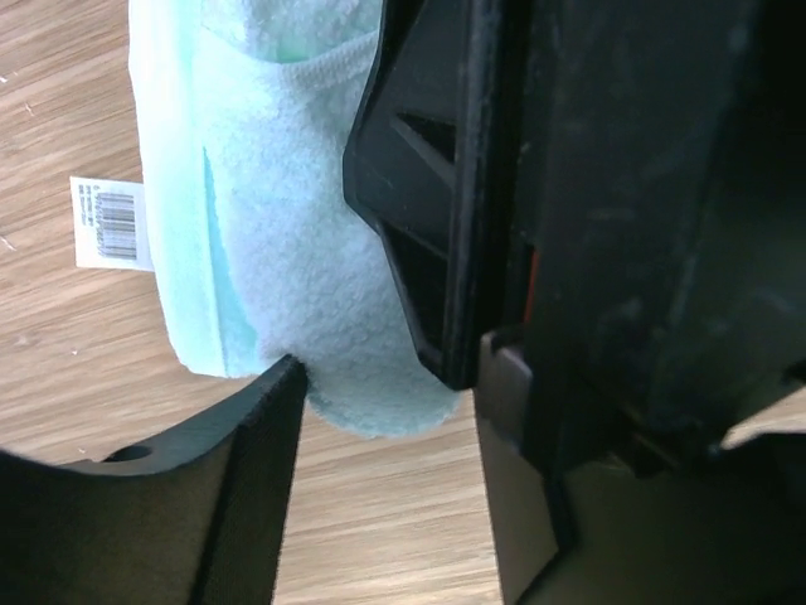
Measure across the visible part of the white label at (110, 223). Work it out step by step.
Actual span ≈ 3.0 cm
Opposite edges: (108, 180), (114, 267)
Apparent span = √((114 - 108)² + (267 - 180)²) = 87 px
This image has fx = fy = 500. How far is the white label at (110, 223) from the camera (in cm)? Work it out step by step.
Depth = focal length × actual span / apparent span = 500 × 3.0 / 87 = 17.2 cm
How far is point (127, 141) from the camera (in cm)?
16.0
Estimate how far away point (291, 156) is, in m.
0.126
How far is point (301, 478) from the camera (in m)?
0.189
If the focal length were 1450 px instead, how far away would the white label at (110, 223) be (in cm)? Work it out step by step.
Depth = focal length × actual span / apparent span = 1450 × 3.0 / 87 = 50.0 cm
